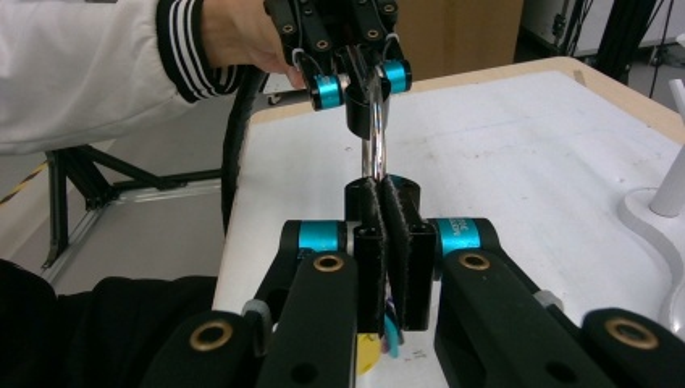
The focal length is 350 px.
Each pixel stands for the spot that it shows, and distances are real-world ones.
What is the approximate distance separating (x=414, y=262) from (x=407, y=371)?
0.648ft

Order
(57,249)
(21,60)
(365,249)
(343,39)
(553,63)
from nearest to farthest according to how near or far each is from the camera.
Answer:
1. (365,249)
2. (343,39)
3. (21,60)
4. (553,63)
5. (57,249)

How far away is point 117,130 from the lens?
32.4 centimetres

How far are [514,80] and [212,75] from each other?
484mm

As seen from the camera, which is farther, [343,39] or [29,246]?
[29,246]

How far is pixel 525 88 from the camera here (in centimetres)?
54.3

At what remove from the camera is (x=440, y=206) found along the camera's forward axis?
1.208 ft

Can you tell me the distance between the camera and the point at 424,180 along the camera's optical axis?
1.327ft

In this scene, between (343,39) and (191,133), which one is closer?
(343,39)

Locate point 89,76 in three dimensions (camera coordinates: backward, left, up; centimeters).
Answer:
(-28.7, 20.8, 9.6)

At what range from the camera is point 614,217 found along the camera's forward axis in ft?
1.060

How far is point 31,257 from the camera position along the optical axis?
4.792ft

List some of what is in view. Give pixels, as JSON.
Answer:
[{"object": "wire", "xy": [372, 146]}]

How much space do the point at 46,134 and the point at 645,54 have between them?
8.273 ft

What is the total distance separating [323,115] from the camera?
572 mm

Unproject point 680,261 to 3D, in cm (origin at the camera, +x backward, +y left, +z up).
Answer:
(-26.5, -25.7, -5.1)

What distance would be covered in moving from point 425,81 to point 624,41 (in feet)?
3.339

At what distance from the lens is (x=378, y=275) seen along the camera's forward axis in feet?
0.274
